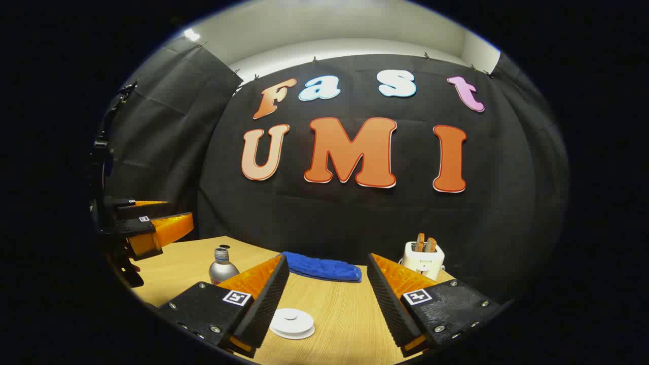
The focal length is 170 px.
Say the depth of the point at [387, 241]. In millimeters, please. ~562 mm
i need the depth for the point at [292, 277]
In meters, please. ~0.475 m
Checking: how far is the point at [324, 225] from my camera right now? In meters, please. ~0.637 m
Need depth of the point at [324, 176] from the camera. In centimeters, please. ~64.2 cm
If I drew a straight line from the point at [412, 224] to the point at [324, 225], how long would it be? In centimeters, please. ~34.5 cm
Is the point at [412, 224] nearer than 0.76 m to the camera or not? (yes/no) Yes
